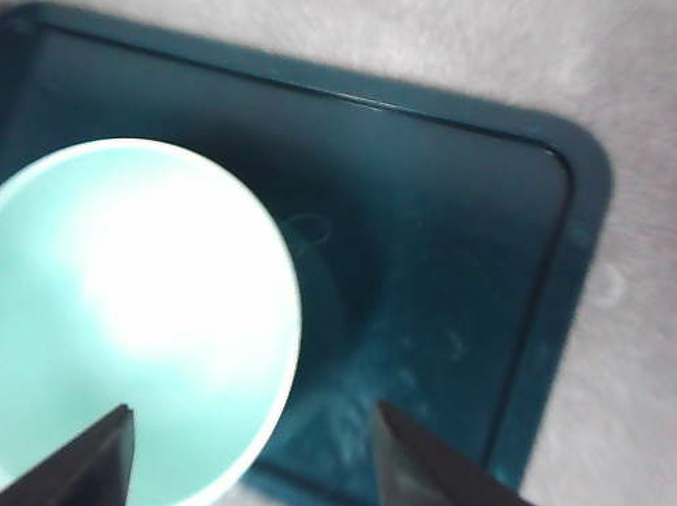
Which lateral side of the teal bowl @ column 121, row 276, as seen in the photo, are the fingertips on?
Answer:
right
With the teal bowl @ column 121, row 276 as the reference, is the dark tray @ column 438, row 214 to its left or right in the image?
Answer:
right
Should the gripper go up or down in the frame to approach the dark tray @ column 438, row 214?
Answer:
up
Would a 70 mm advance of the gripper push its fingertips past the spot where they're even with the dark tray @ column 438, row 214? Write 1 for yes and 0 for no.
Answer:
0
